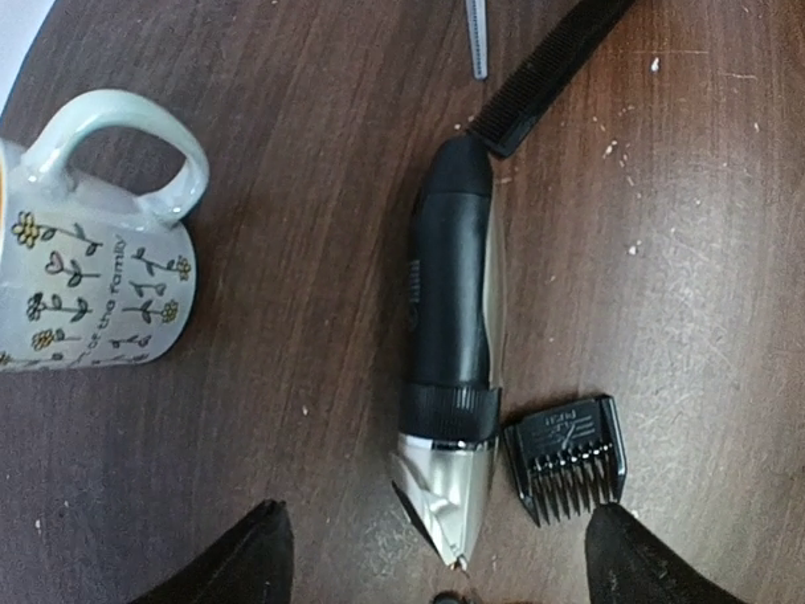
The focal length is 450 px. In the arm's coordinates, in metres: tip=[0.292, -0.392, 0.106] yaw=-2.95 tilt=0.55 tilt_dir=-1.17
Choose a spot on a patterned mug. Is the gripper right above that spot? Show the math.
Patterned mug: pixel (98, 269)
Where the gripper would land: (461, 467)
Offset right in the image: about -0.132 m
Offset up in the image: about 0.067 m
Image right, in the arm's axes = (cos(yaw), sin(yaw)) = (cos(-2.95), sin(-2.95)) = (-0.982, -0.190)
Image up, in the arm's axes = (-sin(yaw), cos(yaw)) = (0.190, -0.982)
Move = offset right * image right + offset up * image up = -0.132 * (-0.982, -0.190) + 0.067 * (0.190, -0.982) = (0.142, -0.041) m
New position = tip + move = (0.292, -0.392) + (0.142, -0.041) = (0.434, -0.433) m
Length of the move = sqrt(0.142^2 + (-0.041)^2) = 0.148 m
Lined up (within 0.02 m)? 0.148 >= 0.02, so no
